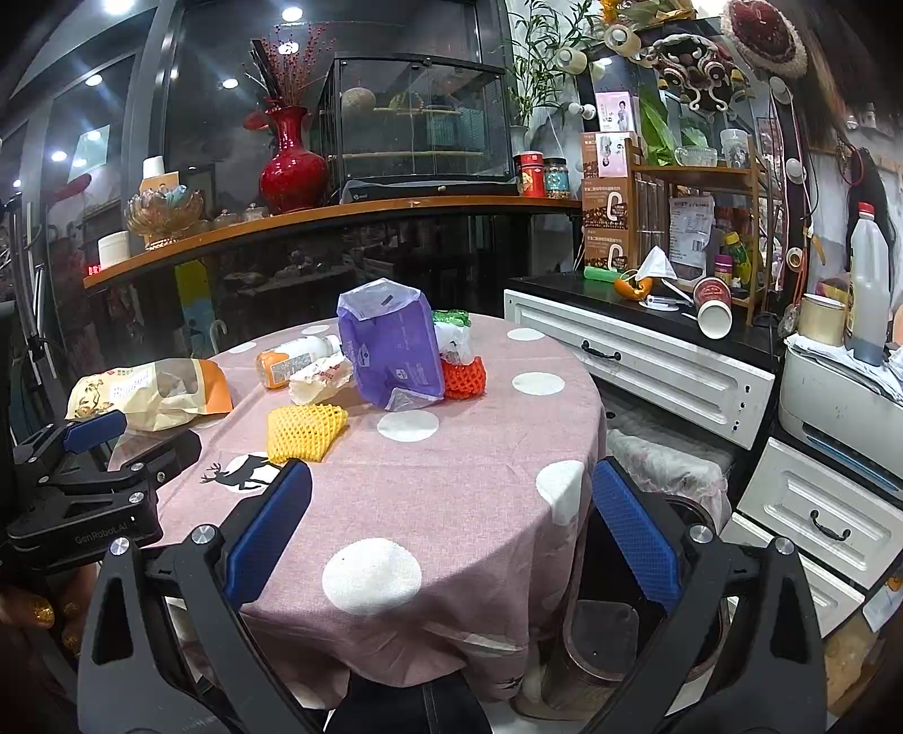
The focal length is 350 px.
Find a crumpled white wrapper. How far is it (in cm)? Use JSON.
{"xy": [319, 379], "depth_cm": 38.0}
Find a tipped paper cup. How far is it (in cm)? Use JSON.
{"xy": [713, 311], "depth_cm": 45.9}
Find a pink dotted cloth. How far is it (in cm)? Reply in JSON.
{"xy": [480, 452], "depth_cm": 33.4}
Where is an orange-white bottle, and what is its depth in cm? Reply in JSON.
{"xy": [293, 356], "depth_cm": 49.4}
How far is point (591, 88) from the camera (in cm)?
85.0
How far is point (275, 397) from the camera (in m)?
0.47
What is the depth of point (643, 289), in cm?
68.7
